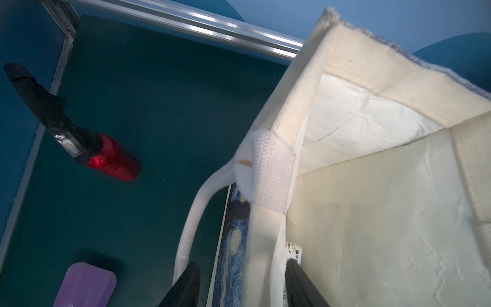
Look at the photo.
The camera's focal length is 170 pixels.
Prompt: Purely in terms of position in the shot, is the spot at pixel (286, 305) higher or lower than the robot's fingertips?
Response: Lower

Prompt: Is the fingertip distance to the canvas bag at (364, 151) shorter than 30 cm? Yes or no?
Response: Yes

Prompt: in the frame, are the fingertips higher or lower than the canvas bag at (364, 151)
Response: Lower

